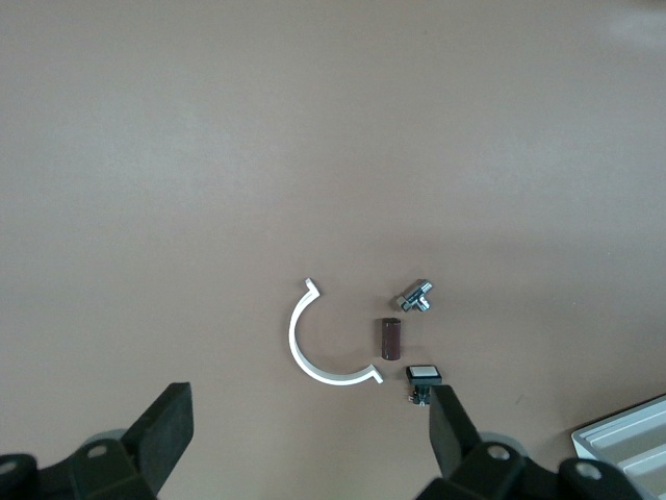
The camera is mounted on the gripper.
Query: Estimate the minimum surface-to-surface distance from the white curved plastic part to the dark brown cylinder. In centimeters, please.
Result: 2.1
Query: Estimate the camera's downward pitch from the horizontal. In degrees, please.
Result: 82
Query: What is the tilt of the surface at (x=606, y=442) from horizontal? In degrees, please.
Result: 11
